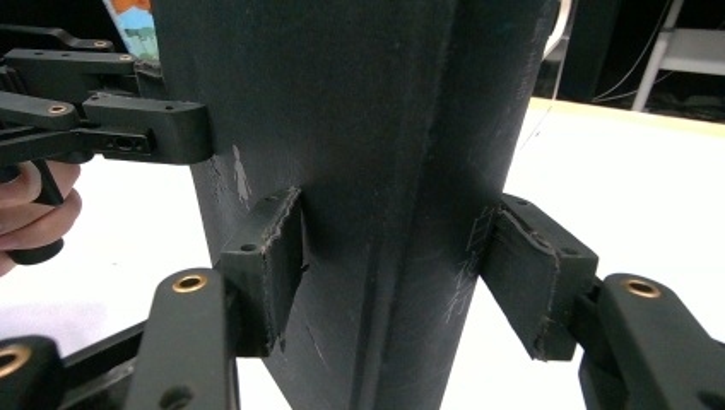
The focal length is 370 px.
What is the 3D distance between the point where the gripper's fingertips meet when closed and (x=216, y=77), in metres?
0.070

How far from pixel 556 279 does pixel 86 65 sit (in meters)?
0.197

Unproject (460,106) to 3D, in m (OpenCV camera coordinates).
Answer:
(0.016, -0.016, 0.059)

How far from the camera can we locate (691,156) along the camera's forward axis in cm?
31.4

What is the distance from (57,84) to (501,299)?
0.655 feet

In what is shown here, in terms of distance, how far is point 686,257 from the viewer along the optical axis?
233 millimetres

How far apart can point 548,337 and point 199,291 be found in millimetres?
67

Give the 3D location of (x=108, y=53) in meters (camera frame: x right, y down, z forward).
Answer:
(-0.116, -0.070, 0.170)

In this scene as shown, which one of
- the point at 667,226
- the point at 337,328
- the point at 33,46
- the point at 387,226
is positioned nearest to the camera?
the point at 387,226

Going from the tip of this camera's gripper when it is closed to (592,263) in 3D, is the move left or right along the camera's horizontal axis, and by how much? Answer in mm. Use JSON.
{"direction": "right", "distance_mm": 34}

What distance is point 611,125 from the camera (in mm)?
369

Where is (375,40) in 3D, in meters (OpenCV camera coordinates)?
(0.002, -0.027, 0.061)

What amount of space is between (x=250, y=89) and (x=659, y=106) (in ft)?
7.144

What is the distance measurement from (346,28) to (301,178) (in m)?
0.037

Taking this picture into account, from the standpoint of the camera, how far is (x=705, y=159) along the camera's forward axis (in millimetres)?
309

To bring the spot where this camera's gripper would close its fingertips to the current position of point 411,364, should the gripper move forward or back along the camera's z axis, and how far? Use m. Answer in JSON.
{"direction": "back", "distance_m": 0.024}

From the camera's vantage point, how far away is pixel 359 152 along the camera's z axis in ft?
0.235

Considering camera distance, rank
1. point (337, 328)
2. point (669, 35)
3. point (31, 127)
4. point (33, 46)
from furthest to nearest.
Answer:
1. point (669, 35)
2. point (33, 46)
3. point (31, 127)
4. point (337, 328)

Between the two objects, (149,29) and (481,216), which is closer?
(481,216)

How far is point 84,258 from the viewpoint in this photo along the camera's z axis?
30.1cm

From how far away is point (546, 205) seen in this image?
28.6 cm

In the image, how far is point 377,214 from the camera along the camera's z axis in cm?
7.2

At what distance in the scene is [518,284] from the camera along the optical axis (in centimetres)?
8.0

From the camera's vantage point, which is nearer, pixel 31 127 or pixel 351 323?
pixel 351 323

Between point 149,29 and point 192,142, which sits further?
point 149,29

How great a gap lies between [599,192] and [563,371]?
0.163 meters

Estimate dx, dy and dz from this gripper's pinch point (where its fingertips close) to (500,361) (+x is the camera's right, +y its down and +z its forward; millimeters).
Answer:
(65, 77, 85)
